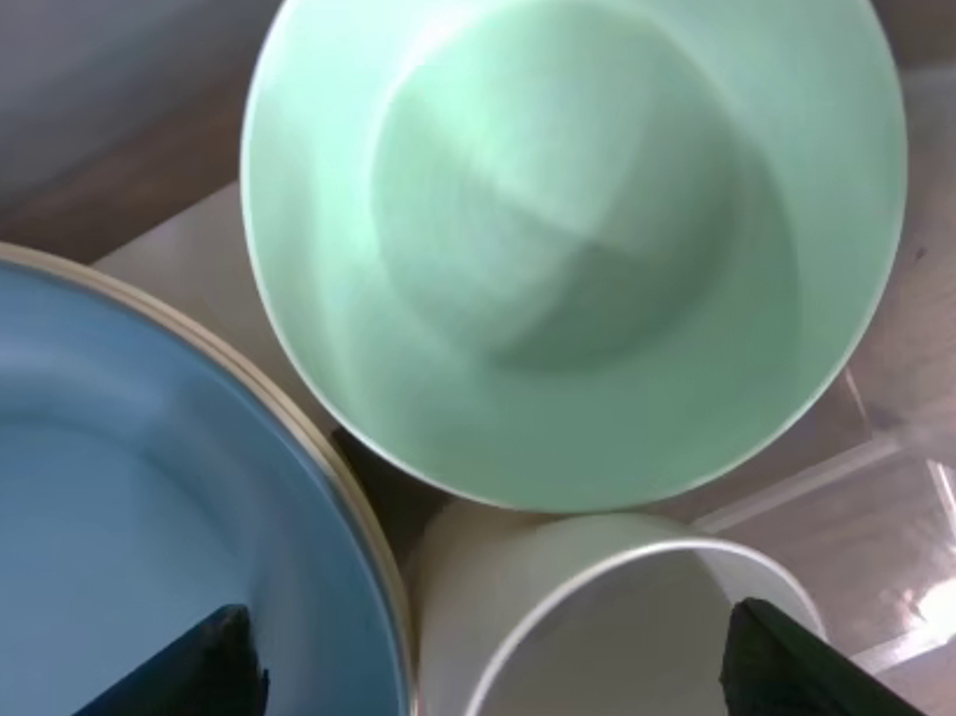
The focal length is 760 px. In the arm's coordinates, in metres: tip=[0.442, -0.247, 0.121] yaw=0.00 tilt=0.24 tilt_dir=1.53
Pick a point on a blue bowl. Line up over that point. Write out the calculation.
Blue bowl: at (45, 486)
Where the gripper would land: (495, 481)
Error right in the image ≈ -0.118 m
Error up in the image ≈ -0.018 m
Image right, in the arm's axes = (cos(yaw), sin(yaw)) = (cos(0.00), sin(0.00)) = (1.000, 0.000)
Image up, in the arm's axes = (-sin(yaw), cos(yaw)) = (0.000, 1.000)
Move = error right · image right + error up · image up = -0.118 · (1.000, 0.000) + (-0.018) · (0.000, 1.000) = (-0.118, -0.018) m
Goal = tip + move = (0.442, -0.247) + (-0.118, -0.018) = (0.324, -0.265) m
Length of the move = √((-0.118)² + (-0.018)²) = 0.119 m
Already lined up (within 0.02 m)? 0.119 ≥ 0.02, so no
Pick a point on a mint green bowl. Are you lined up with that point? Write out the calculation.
Mint green bowl: at (574, 155)
Where the gripper would land: (495, 481)
Error right in the image ≈ 0.019 m
Error up in the image ≈ 0.066 m
Image right, in the arm's axes = (cos(yaw), sin(yaw)) = (cos(0.00), sin(0.00)) = (1.000, 0.000)
Image up, in the arm's axes = (-sin(yaw), cos(yaw)) = (0.000, 1.000)
Move = error right · image right + error up · image up = 0.019 · (1.000, 0.000) + 0.066 · (0.000, 1.000) = (0.019, 0.066) m
Goal = tip + move = (0.442, -0.247) + (0.019, 0.066) = (0.461, -0.181) m
Length of the move = √(0.019² + 0.066²) = 0.069 m
Lined up (within 0.02 m)? 0.069 ≥ 0.02, so no
